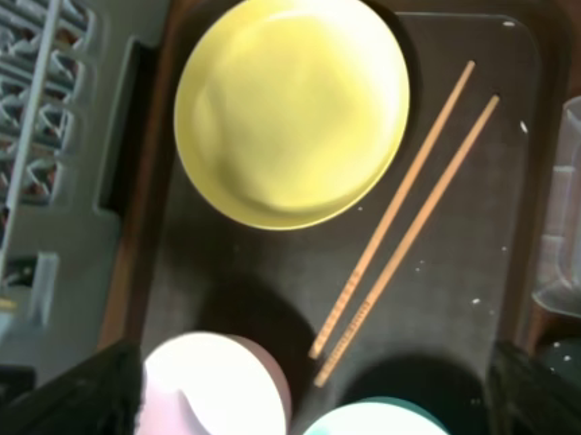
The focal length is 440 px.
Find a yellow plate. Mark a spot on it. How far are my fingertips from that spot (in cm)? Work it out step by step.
Where the fingertips would meet: at (308, 379), depth ≈ 9.5 cm
Yellow plate: at (293, 97), depth ≈ 34.4 cm
Forward = object depth - fingertip depth = 34.4 - 9.5 = 24.9 cm
Right of the fingertips ≈ -1.2 cm
Down from the fingertips ≈ -13.0 cm
Straight-line distance = sqrt(forward^2 + right^2 + down^2) = sqrt(24.9^2 + (-1.2)^2 + (-13.0)^2) = 28.1 cm
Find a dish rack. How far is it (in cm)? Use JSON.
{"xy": [6, 47], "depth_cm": 42.0}
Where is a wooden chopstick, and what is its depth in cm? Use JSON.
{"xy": [457, 159], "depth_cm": 30.3}
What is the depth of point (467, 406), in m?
0.292
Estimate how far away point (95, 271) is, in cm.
37.0
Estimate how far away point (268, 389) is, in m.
0.285
